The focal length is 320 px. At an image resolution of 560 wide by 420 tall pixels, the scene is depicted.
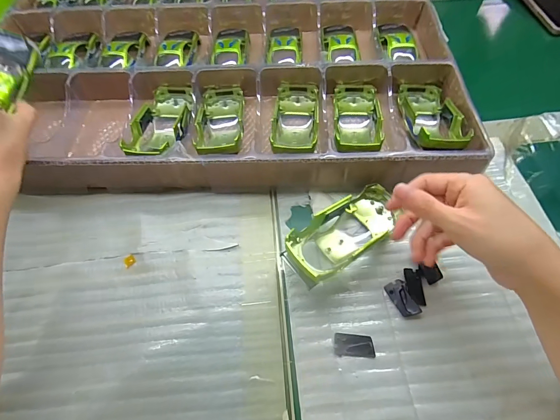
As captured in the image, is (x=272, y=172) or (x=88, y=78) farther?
(x=88, y=78)

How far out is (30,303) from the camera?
314 millimetres

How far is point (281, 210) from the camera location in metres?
0.349

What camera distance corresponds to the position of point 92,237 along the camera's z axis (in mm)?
349

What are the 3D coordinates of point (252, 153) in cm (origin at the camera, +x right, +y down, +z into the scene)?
(-2.9, -5.9, 32.8)

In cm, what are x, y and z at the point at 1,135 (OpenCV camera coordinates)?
(-25.2, -6.8, 28.5)

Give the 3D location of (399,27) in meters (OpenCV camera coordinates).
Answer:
(0.180, -0.274, 0.474)

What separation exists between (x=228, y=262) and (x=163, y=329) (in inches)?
3.29

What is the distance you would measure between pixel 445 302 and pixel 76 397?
328 mm

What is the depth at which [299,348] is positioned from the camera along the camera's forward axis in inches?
10.86

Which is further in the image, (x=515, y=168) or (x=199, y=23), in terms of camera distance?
(x=199, y=23)

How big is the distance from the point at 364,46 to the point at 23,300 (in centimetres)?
56.2

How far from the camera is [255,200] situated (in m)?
0.358

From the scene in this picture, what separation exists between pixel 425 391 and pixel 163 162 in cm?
31.7

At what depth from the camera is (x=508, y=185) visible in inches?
13.78

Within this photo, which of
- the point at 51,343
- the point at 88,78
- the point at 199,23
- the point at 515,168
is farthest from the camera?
the point at 199,23

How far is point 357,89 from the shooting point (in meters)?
0.418

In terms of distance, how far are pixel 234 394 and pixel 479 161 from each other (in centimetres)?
31.6

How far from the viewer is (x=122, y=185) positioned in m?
0.356

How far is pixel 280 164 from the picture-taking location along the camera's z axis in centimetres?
32.6

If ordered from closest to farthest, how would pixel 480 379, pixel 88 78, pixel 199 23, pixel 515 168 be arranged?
pixel 480 379, pixel 515 168, pixel 88 78, pixel 199 23

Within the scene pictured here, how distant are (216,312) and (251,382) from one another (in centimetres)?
6.6

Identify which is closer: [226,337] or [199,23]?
[226,337]
